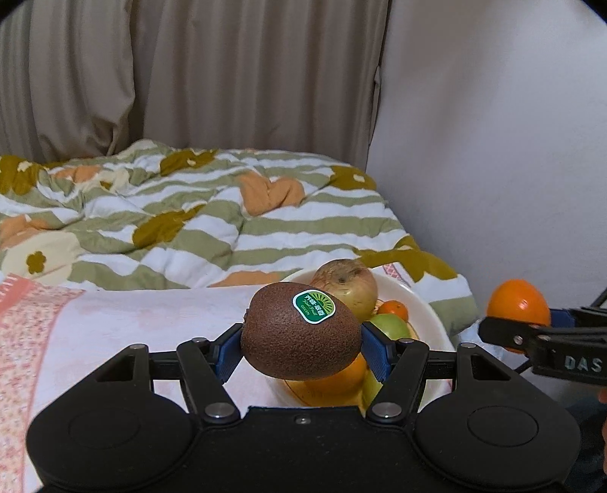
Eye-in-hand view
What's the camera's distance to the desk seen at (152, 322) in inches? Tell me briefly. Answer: Approximately 10.7 inches.
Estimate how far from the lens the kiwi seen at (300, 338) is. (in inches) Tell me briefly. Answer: About 4.8 inches from the camera.
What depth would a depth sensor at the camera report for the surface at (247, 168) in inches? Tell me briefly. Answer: Its depth is about 36.7 inches.
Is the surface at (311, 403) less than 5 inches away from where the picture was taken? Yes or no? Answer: No
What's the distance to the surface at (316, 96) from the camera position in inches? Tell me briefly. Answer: Its depth is about 46.9 inches.
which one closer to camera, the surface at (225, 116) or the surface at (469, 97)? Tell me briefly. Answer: the surface at (469, 97)
